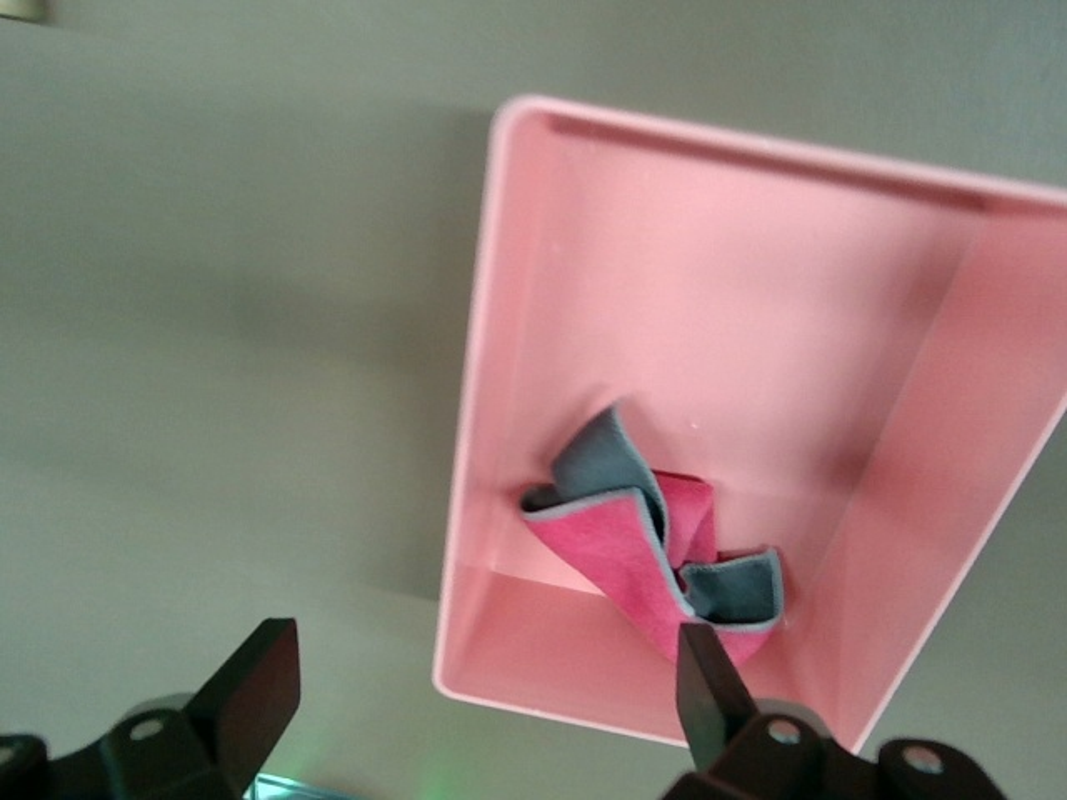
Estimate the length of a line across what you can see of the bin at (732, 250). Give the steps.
Physical size ≈ 24.2 cm
Opposite edges: (462, 395), (1014, 492)
Size in pixels = √((1014 - 462)² + (492 - 395)²) = 560 px
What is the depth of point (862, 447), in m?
0.38
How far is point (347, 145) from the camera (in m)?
0.34
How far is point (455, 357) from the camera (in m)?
0.39
